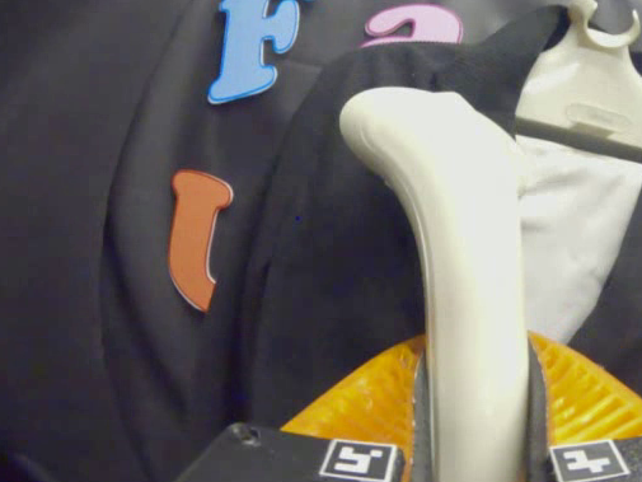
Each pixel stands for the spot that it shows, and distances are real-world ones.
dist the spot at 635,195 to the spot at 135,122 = 90.1 centimetres
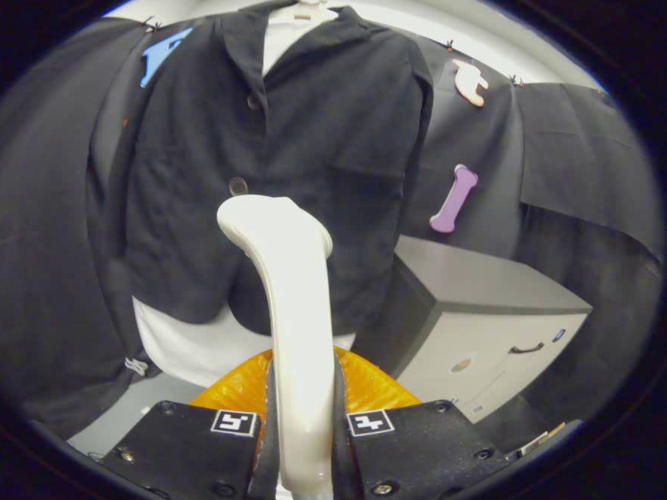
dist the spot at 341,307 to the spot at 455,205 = 76.1 centimetres
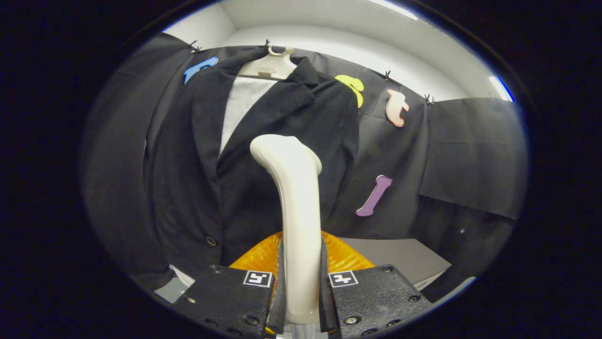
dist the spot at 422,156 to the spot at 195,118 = 107.7 centimetres
